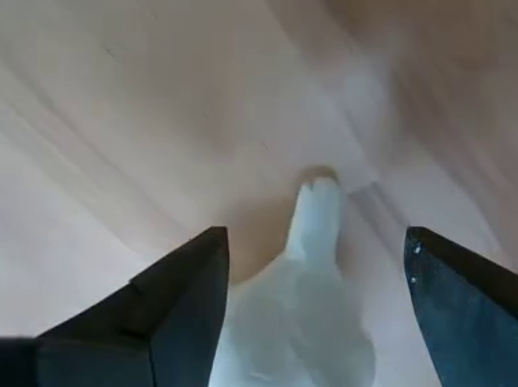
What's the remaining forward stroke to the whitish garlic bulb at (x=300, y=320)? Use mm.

Roughly 12 mm ahead of the tips.

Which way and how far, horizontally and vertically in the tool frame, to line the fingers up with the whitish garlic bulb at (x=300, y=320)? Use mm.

Go 5 mm to the left and 30 mm down.

